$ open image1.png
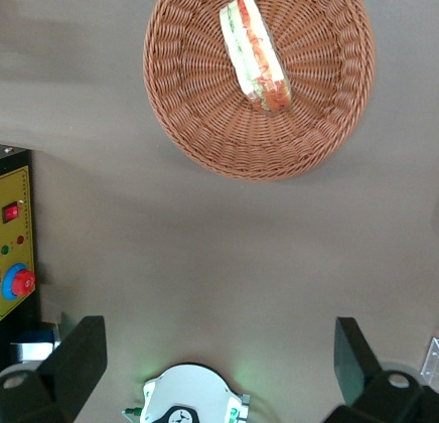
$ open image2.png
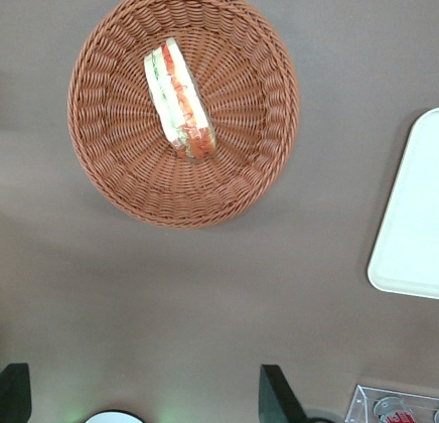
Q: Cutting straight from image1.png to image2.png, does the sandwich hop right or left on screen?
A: Left.
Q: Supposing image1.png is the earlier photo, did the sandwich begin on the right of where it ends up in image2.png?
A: Yes.
